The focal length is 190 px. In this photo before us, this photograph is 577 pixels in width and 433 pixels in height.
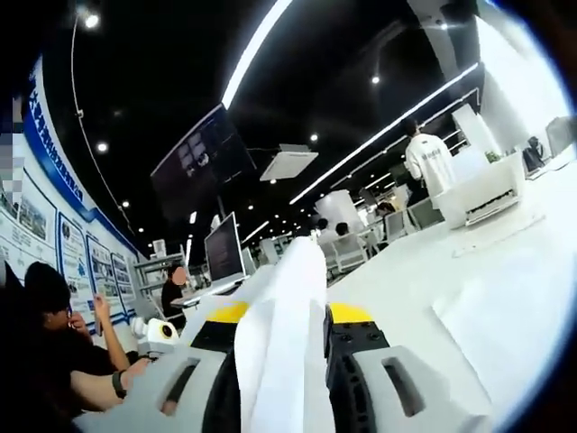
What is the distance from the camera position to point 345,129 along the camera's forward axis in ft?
11.38

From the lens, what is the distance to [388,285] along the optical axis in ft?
1.33

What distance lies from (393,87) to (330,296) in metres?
3.71

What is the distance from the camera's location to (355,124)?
11.149ft

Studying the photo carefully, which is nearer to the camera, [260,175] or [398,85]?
[398,85]

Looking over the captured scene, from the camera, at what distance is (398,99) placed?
9.110 feet

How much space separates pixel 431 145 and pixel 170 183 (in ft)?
6.76

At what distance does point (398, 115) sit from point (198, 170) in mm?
4228

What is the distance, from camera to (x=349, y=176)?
5533 mm

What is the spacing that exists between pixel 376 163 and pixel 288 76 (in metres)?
4.35

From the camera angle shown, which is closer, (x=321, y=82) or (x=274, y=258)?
(x=321, y=82)

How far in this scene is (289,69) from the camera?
1.87 meters

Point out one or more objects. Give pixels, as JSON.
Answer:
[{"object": "loose sheet", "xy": [491, 317]}]

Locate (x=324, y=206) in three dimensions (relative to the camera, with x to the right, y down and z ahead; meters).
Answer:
(1.138, -0.425, 6.095)

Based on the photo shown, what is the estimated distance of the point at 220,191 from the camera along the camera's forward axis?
0.75 m

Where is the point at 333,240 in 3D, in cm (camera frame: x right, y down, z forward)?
(69.0, 33.1, 291.3)

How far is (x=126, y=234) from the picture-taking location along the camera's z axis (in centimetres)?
346.0

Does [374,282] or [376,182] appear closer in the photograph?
[374,282]
